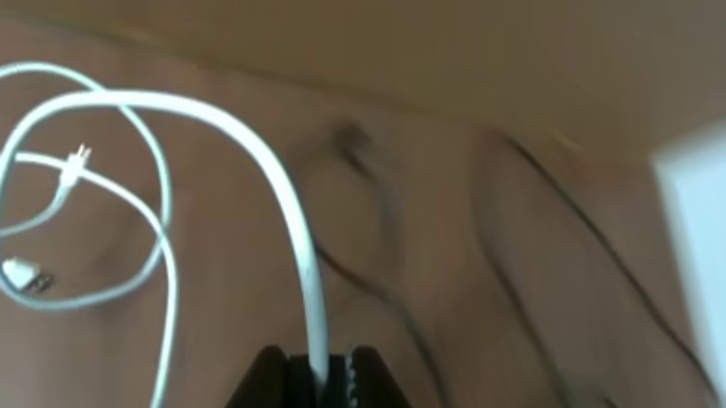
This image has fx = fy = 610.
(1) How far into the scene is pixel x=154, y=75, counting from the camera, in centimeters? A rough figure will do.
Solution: 49 centimeters or so.
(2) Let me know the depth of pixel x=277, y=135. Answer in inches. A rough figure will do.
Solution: Approximately 21 inches.
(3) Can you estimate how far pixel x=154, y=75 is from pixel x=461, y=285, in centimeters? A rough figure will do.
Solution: Somewhere around 33 centimeters.
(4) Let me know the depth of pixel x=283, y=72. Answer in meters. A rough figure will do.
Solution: About 0.55 meters from the camera.
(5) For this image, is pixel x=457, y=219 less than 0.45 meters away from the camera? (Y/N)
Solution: N
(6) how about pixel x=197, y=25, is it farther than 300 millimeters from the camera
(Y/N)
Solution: Y
